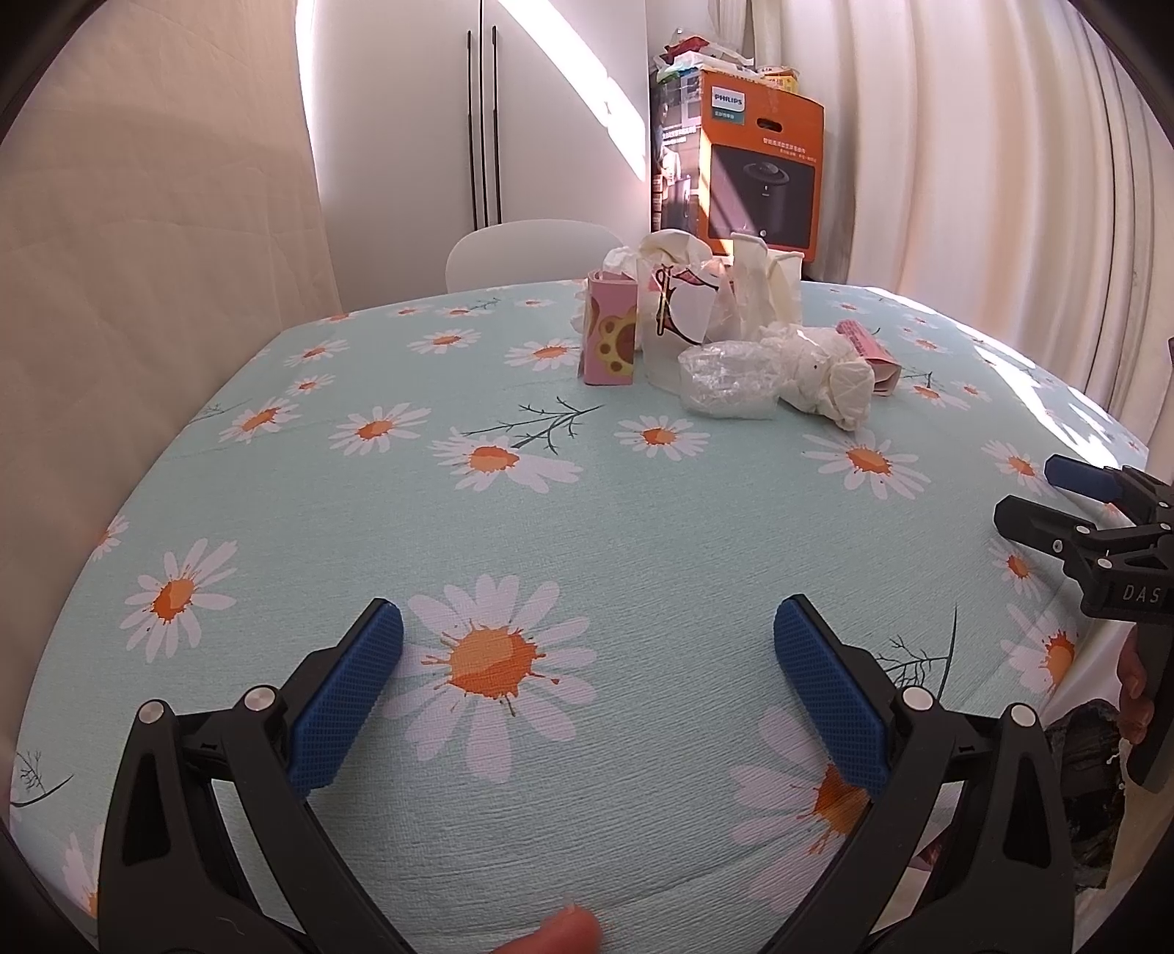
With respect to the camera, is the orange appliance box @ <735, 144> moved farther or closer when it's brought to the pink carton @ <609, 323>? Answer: closer
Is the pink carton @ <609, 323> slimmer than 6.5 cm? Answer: yep
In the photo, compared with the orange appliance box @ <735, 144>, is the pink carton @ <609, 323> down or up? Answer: down
